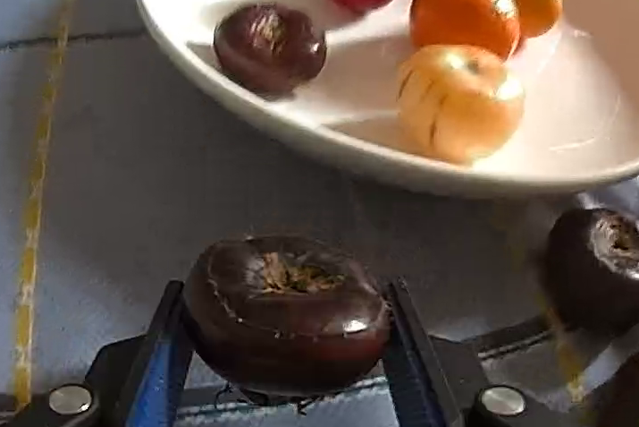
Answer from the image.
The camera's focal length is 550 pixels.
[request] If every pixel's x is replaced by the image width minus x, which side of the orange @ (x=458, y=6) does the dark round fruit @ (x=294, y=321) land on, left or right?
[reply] Right
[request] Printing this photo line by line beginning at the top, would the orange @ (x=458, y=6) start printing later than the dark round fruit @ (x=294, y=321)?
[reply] No
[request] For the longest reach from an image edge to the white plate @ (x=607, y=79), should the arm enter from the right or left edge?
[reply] Left
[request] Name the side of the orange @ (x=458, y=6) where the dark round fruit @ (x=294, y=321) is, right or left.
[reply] Left
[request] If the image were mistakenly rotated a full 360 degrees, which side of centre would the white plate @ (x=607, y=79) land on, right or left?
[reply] Right
